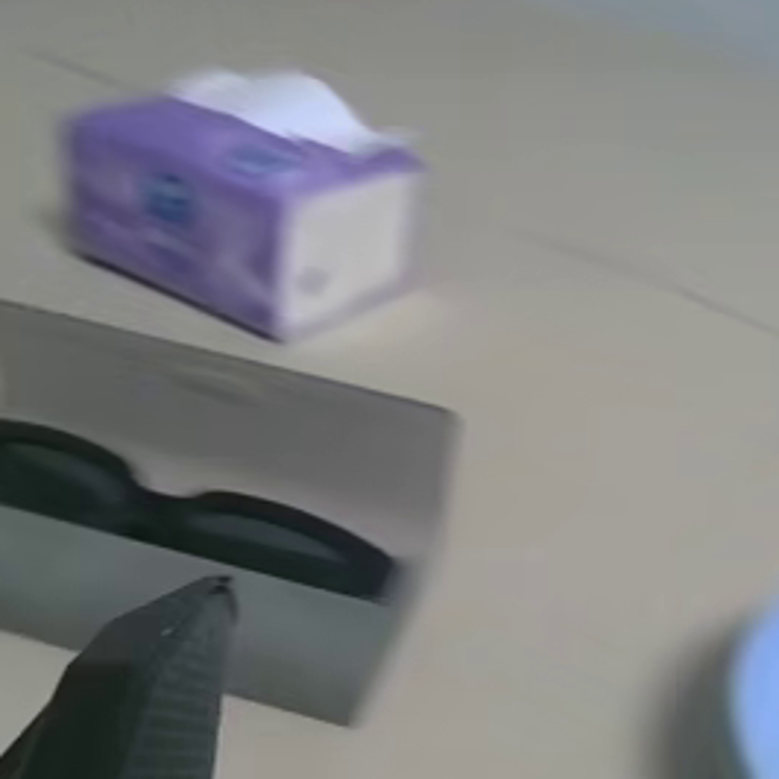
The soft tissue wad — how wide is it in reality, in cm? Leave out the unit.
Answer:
15.1
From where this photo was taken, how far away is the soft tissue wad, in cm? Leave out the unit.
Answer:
45.3
